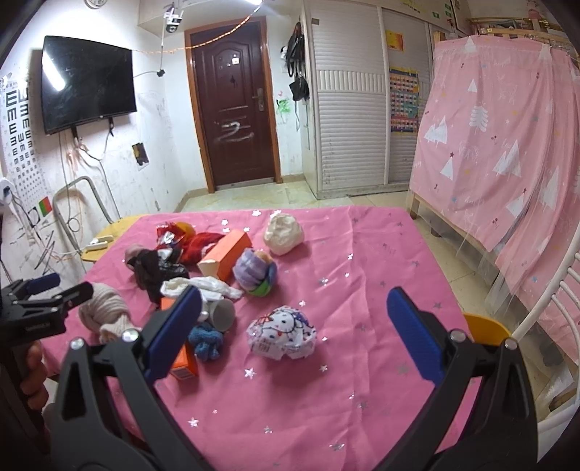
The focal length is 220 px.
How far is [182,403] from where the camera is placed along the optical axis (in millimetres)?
130

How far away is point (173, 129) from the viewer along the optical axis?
2086mm

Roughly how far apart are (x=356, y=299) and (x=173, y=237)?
0.274m

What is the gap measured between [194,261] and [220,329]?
12.3 cm

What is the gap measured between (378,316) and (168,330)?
19.5cm

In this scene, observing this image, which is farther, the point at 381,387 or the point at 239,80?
the point at 239,80

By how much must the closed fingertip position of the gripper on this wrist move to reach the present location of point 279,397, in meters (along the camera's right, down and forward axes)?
(-0.013, 0.101, 0.013)

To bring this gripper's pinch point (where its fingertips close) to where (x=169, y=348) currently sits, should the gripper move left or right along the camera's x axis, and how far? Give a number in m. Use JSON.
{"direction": "left", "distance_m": 0.053}

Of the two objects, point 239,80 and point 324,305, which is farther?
point 239,80

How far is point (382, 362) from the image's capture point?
159 mm

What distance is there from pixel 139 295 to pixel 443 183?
63.99 inches

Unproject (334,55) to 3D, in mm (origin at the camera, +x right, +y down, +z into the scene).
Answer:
(345, -1473, 1460)

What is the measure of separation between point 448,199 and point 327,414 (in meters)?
1.511

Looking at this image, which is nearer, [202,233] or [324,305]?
[324,305]

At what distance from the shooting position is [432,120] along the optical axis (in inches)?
49.04

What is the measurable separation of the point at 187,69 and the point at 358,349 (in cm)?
271.2

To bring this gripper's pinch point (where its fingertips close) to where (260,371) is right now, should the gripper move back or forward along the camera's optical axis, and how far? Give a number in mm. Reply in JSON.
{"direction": "forward", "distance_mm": 35}

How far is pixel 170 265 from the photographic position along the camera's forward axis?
236mm

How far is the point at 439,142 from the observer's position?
121.1 cm

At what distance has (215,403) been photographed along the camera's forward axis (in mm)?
134

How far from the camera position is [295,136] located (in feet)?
7.811

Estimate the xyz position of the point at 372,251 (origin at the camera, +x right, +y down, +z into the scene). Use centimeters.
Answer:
(10.9, 3.2, 29.4)

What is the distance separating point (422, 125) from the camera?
135.0cm

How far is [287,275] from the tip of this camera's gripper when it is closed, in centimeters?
14.2

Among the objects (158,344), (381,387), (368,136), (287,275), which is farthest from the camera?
(368,136)

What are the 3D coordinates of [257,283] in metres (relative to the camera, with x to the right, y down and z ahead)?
(-0.039, 0.058, 0.230)

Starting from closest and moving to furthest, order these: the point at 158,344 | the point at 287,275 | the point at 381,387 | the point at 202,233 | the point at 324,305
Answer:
the point at 158,344
the point at 381,387
the point at 324,305
the point at 287,275
the point at 202,233
